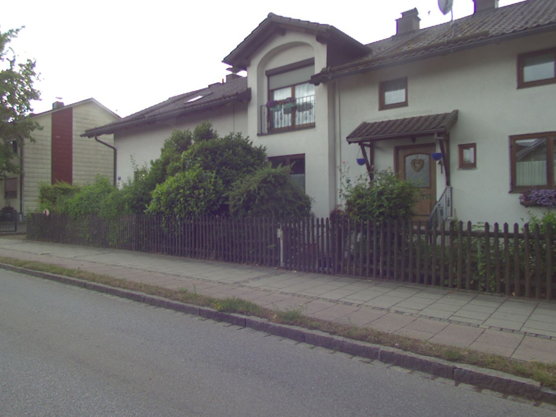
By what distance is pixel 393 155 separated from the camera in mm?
12090

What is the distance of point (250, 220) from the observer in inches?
372

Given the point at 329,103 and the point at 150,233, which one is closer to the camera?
the point at 150,233

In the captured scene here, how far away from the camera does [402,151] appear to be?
39.7ft

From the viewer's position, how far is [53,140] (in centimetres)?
2744

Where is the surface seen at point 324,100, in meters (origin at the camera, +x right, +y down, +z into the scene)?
(1.31, -3.04, 12.80)

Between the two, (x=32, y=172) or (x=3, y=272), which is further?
(x=32, y=172)

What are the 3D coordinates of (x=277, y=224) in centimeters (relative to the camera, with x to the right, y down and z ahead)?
(-4, 32, 892)

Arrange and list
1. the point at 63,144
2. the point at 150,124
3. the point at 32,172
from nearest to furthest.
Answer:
the point at 150,124, the point at 32,172, the point at 63,144

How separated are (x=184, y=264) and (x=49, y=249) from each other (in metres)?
5.99

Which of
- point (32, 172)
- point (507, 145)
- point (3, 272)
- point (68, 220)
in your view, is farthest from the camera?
point (32, 172)

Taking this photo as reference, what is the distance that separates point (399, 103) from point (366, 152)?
1.51 meters

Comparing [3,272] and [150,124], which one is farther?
[150,124]

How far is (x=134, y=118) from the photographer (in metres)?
18.5

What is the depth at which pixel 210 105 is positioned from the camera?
1455 cm

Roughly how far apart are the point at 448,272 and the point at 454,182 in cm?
476

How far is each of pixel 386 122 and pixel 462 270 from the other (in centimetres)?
588

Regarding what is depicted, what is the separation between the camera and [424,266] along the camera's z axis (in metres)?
7.44

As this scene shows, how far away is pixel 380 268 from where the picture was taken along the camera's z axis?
7.58 metres

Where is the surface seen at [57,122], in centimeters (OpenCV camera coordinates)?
(-1489, -564, 2766)

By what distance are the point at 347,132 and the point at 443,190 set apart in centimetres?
307

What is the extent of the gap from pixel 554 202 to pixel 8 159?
84.3ft

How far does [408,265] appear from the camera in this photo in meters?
7.55
